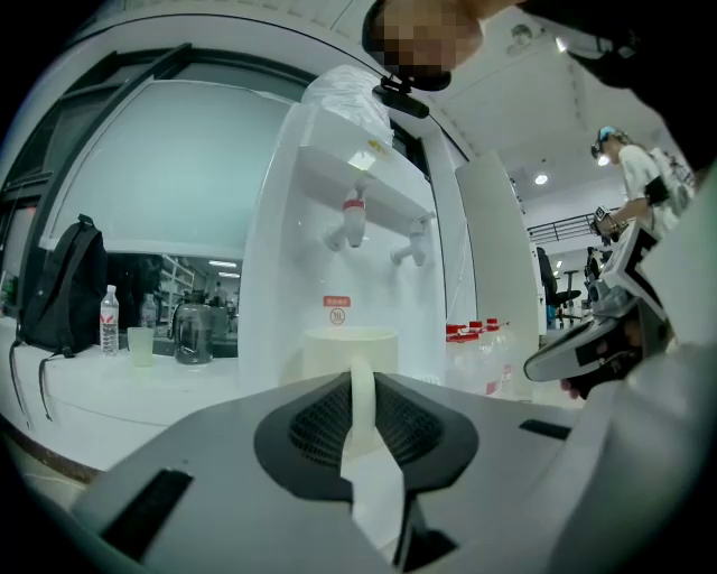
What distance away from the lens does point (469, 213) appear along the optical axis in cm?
117.5

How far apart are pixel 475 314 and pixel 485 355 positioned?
2.137 ft

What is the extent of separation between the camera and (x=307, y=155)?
15.7 cm

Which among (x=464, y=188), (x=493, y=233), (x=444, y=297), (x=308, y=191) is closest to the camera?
(x=308, y=191)

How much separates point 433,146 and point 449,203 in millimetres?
845

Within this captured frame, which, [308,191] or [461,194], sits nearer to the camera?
[308,191]

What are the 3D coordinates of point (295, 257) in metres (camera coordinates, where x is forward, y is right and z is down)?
(0.165, -0.067, -0.031)

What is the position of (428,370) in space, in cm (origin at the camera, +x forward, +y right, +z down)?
(25.8, 11.4, 14.0)

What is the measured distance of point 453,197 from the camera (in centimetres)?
130.2

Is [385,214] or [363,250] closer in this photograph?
[363,250]

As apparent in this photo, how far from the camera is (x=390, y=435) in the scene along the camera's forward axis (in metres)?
0.08

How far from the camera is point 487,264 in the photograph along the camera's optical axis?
3.456 feet

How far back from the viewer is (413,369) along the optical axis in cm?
24.7

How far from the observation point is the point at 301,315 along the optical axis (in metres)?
0.16

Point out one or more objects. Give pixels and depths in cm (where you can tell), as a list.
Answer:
- red tap [354, 213]: 15.6 cm
- handle [362, 392]
- cup [335, 350]

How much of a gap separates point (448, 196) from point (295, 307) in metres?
1.70

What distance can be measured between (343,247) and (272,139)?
3.684 ft

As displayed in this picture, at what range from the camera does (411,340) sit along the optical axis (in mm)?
254
